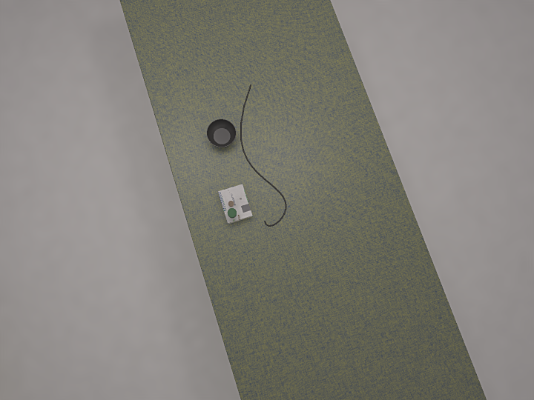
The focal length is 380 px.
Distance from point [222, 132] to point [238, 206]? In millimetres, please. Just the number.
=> 252
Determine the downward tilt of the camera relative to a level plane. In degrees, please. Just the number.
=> 80
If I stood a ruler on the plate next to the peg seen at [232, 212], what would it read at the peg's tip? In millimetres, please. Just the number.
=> 29
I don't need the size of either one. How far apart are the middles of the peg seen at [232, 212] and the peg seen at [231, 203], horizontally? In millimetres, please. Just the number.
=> 31
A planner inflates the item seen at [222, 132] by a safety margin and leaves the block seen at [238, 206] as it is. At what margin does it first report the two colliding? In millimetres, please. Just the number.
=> 129
